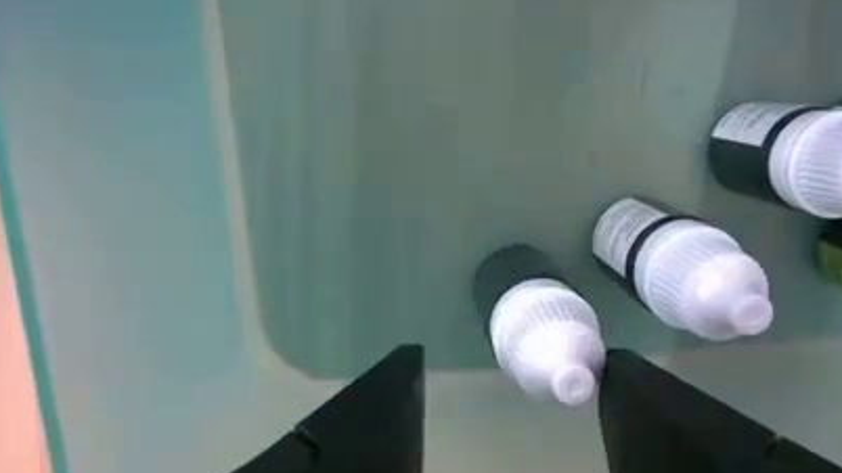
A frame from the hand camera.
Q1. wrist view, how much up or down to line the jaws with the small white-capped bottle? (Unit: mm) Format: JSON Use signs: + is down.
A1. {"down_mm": -10}

